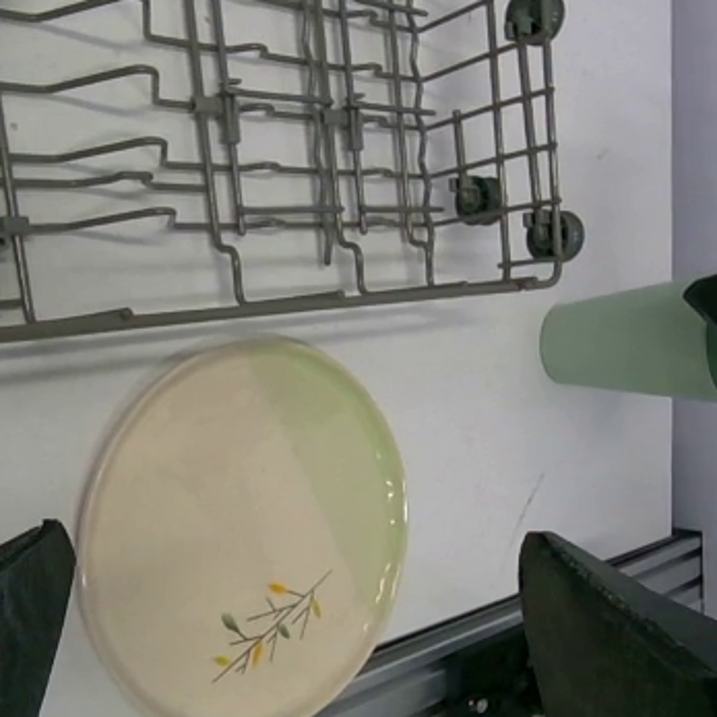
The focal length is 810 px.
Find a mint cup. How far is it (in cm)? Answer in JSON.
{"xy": [641, 339], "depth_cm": 53.4}
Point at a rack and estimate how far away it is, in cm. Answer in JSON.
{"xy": [383, 65], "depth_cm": 47.7}
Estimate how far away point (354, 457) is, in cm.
47.3
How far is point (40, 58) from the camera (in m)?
0.344
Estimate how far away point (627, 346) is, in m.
0.544
